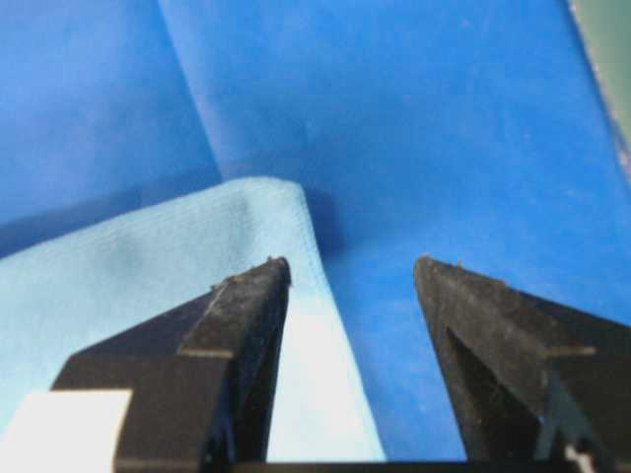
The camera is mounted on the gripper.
Pixel (35, 424) sits 75 millimeters from the camera.
Between pixel (325, 300) and pixel (576, 113), the distance is 135 millimeters.
Pixel (384, 233) sits 251 millimeters from the camera.
